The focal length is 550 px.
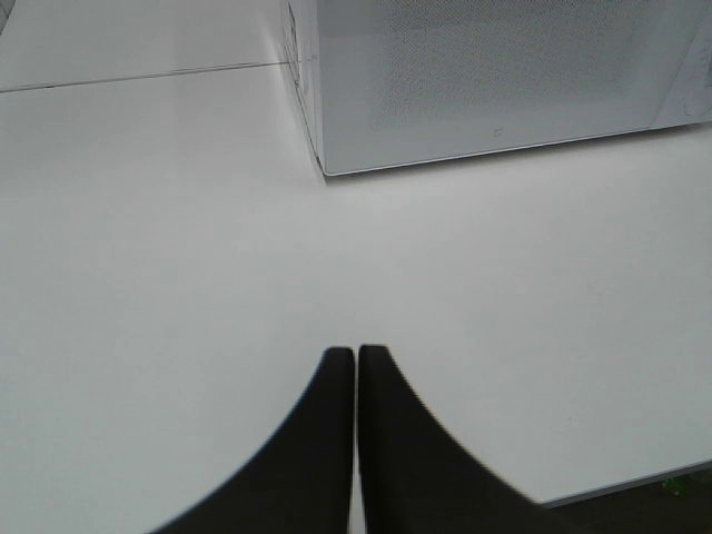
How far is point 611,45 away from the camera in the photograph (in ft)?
1.542

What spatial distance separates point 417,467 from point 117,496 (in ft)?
1.065

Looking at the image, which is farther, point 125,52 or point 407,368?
point 125,52

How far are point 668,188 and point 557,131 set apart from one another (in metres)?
0.112

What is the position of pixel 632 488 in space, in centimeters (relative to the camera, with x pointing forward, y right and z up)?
(33.8, 17.0, -15.0)

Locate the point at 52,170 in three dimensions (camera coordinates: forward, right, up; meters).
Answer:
(0.540, -0.293, 0.070)

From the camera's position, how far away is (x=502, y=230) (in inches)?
18.90

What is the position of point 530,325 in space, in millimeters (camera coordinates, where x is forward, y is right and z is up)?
(414, 132, -62)

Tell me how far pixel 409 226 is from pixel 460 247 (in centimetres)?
4.8

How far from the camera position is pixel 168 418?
1.201 ft

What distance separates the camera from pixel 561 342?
0.404m

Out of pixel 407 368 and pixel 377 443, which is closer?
pixel 377 443

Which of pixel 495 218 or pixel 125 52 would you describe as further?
pixel 125 52

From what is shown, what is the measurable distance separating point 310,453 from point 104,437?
1.102 ft

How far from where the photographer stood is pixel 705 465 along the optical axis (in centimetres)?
34.5

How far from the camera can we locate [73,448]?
1.158 ft

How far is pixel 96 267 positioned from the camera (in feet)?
1.496

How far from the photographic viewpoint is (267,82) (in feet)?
2.112

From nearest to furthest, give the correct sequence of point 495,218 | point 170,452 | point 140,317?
point 170,452 < point 140,317 < point 495,218

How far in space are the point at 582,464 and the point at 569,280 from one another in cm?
14.8

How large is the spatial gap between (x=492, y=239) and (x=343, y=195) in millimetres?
141

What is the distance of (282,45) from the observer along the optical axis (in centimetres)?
70.0

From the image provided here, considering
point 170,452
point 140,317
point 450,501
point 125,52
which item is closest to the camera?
point 450,501
